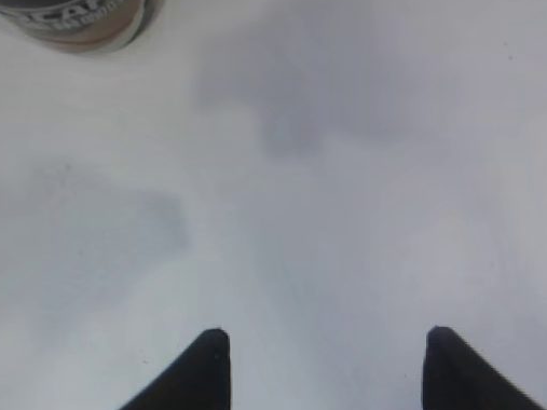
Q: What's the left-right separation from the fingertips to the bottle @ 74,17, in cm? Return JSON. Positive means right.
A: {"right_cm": -7.7}
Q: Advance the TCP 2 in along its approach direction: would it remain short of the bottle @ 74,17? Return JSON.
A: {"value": true}
